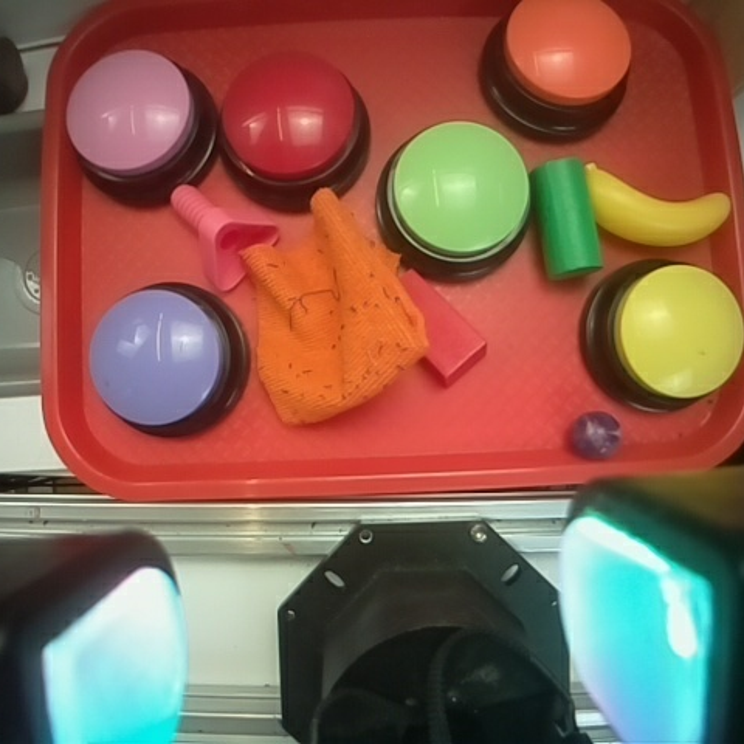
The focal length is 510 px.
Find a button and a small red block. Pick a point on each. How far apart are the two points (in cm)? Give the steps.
Button: pixel (287, 107), depth ≈ 25.6 cm
Small red block: pixel (444, 334), depth ≈ 27.3 cm
Gap in the image plane ≈ 14.1 cm
Depth gap = 27.3 − 25.6 = 1.7 cm
Straight-line distance = √(gap in the image plane² + depth gap²) = √(14.1² + 1.7²) = 14.2 cm
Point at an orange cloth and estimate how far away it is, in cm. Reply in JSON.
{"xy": [330, 318], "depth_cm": 26.6}
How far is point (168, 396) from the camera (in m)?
0.257
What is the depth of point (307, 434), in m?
0.290
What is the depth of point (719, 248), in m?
0.291
